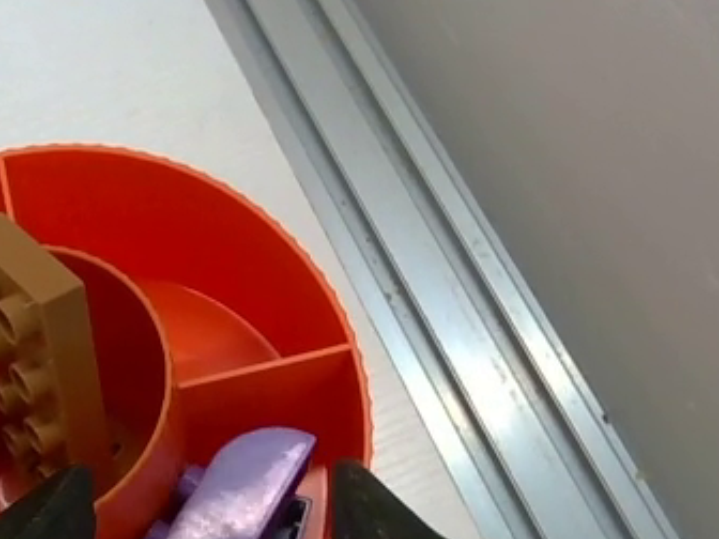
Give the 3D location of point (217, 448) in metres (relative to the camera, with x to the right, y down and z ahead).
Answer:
(-0.037, 0.046, 0.213)

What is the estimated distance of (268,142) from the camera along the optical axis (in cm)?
34.1

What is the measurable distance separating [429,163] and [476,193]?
0.025m

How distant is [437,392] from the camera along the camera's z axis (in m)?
0.317

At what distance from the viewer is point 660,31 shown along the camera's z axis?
271 mm

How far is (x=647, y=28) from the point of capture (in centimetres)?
27.5

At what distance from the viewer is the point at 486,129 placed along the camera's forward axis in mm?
360

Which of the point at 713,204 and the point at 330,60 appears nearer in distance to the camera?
the point at 713,204

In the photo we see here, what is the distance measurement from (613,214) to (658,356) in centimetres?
5.2

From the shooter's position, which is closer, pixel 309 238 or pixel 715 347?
pixel 715 347

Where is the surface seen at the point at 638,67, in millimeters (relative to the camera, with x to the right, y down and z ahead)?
(85, -61, 283)

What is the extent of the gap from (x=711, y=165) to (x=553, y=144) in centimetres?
7.2

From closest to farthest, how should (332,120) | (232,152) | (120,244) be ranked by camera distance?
(120,244)
(232,152)
(332,120)

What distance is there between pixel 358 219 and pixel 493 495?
0.119m

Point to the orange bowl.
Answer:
[313, 345]

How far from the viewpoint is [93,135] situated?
1.091 feet

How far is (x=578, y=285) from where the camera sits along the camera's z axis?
337mm

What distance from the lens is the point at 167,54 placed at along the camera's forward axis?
13.98 inches
